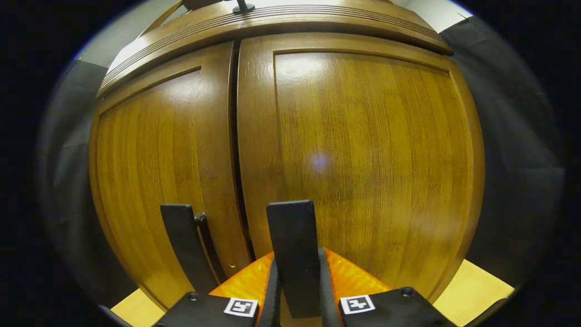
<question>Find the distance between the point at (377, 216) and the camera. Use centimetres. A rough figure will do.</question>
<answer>Estimated at 13 centimetres.</answer>
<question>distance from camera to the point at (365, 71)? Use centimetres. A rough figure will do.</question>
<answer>I'd estimate 13 centimetres.</answer>
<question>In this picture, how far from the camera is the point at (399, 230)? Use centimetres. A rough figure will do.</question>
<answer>About 13 centimetres from the camera.</answer>
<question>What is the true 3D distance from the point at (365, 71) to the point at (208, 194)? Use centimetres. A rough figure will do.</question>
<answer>roughly 18 centimetres</answer>
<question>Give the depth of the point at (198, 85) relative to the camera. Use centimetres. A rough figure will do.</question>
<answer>Its depth is about 13 centimetres.</answer>
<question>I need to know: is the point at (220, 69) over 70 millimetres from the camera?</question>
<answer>Yes.</answer>
